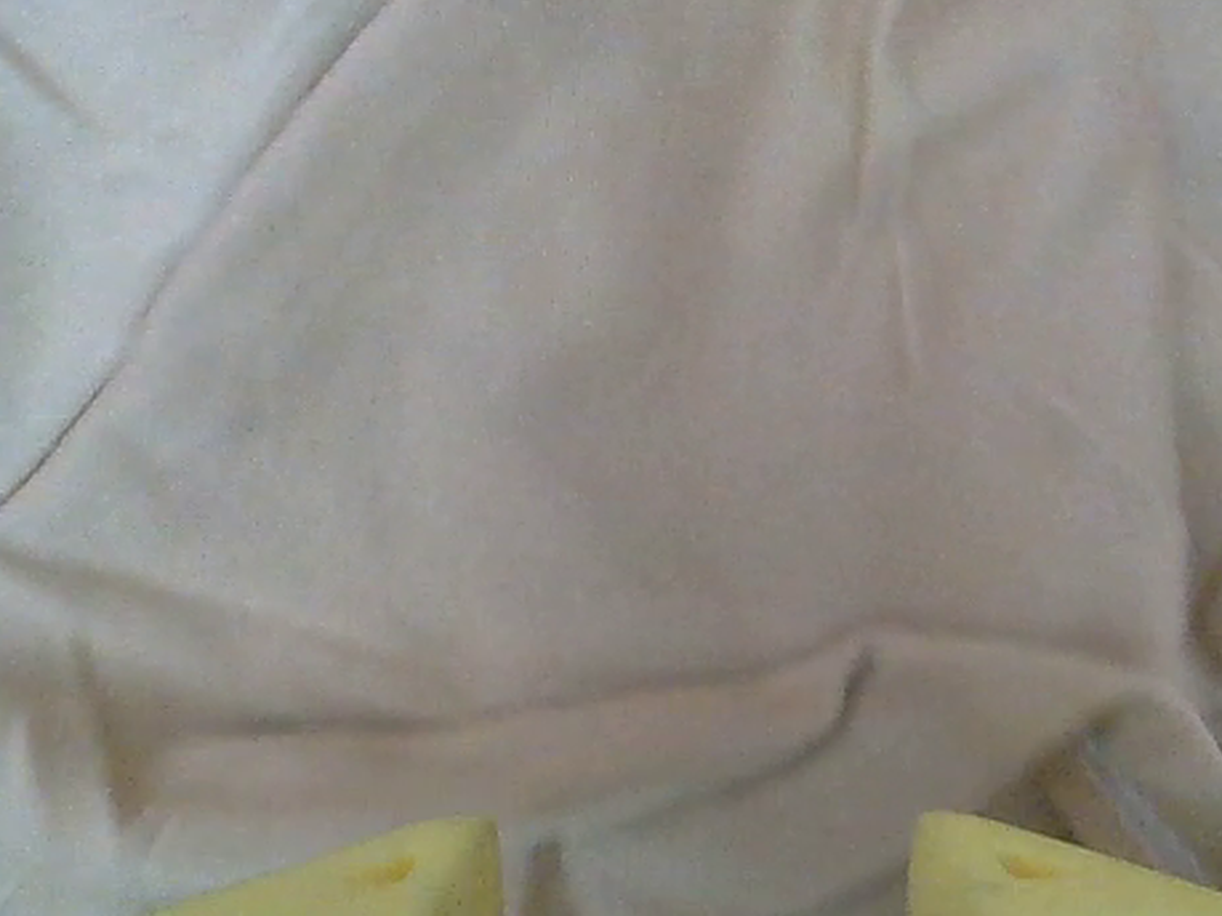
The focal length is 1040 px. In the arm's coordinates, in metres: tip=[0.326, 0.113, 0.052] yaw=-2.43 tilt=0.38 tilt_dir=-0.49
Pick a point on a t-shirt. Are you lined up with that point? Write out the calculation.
T-shirt: pixel (720, 720)
Going straight down, the gripper lands at: (747, 720)
Error right in the picture ≈ -0.004 m
Error up in the picture ≈ 0.000 m
Picture right, in the arm's axes = (cos(yaw), sin(yaw)) = (cos(-2.43), sin(-2.43)) = (-0.757, -0.653)
Picture up, in the arm's axes = (-sin(yaw), cos(yaw)) = (0.653, -0.757)
Move = error right * picture right + error up * picture up = -0.004 * (-0.757, -0.653) + 0.000 * (0.653, -0.757) = (0.003, 0.003) m
Goal = tip + move = (0.326, 0.113) + (0.003, 0.003) = (0.329, 0.116) m
Length of the move = sqrt(0.003^2 + 0.003^2) = 0.004 m
Lined up (within 0.02 m)? 0.004 < 0.02, so yes
